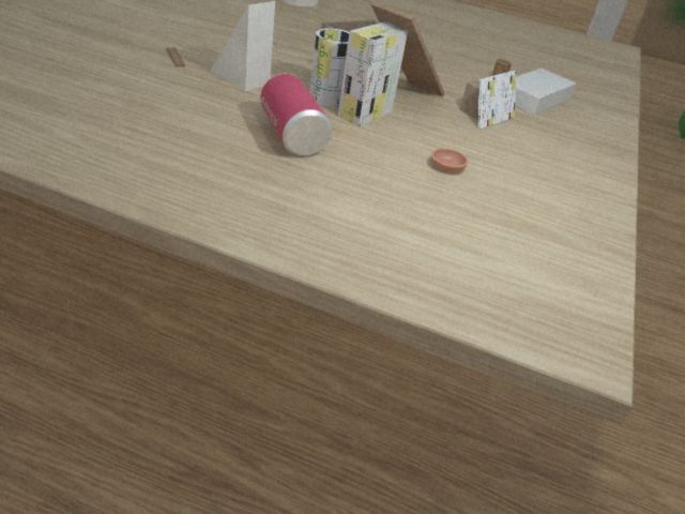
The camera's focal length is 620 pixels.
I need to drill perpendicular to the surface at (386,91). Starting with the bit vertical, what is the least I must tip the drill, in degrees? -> 90
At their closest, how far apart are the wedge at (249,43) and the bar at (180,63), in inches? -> 1.6
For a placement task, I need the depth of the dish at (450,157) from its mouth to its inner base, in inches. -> 0.4
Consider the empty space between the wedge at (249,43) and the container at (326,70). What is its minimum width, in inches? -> 2.6
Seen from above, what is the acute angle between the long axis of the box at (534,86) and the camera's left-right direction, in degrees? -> 45
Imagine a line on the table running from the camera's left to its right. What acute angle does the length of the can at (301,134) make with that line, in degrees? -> 70
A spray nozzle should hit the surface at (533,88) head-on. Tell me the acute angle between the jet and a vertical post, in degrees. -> 1
